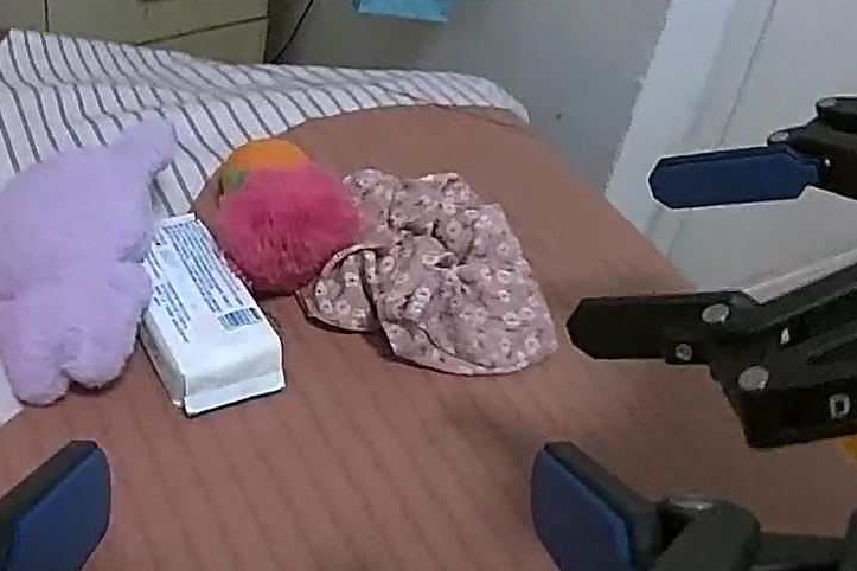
Prompt: For someone being photographed and looking back at this camera, is the purple plush at <69, 265> on their left or right?
(A) right (B) left
Response: (A)

Prompt: Which way would you flick the white tissue pack at <211, 313>, left or right from the camera's view, to widen its gap to the purple plush at <69, 265>?
(A) left (B) right
Response: (B)

Prompt: Turning the camera which way, left or right, would fail to move the white tissue pack at <211, 313> toward the centre of the frame?
(A) right (B) left
Response: (A)

